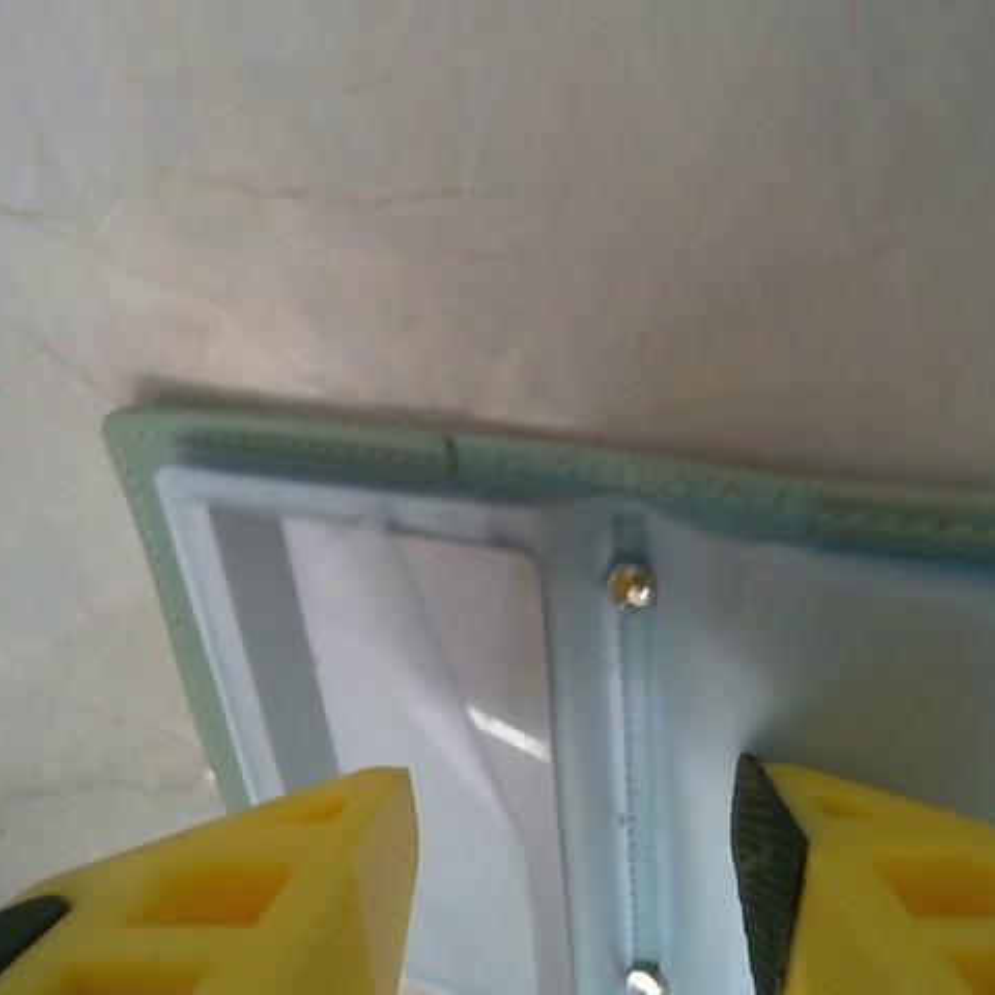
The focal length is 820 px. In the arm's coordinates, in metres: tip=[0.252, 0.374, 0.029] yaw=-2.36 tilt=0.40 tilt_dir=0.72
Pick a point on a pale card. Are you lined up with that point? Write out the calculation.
Pale card: at (432, 664)
Spot straight below the gripper: (608, 750)
Gap right in the picture: about -0.024 m
Gap up in the picture: about 0.007 m
Picture right, in the arm's axes = (cos(yaw), sin(yaw)) = (cos(-2.36), sin(-2.36)) = (-0.710, -0.704)
Picture up, in the arm's axes = (-sin(yaw), cos(yaw)) = (0.704, -0.710)
Move = gap right * picture right + gap up * picture up = -0.024 * (-0.710, -0.704) + 0.007 * (0.704, -0.710) = (0.022, 0.012) m
New position = tip + move = (0.252, 0.374) + (0.022, 0.012) = (0.274, 0.386) m
Distance to move = sqrt(0.022^2 + 0.012^2) = 0.025 m
Lined up (within 0.02 m)? 0.025 >= 0.02, so no
